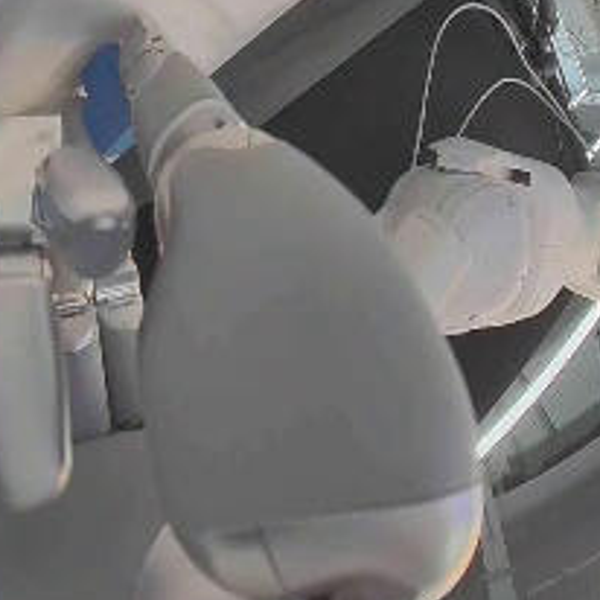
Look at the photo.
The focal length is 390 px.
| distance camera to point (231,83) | 10.6 inches |
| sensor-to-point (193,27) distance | 5.7 inches |
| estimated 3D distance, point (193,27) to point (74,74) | 2.4 inches |
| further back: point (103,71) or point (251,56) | point (251,56) |
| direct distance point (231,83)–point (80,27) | 7.6 inches |
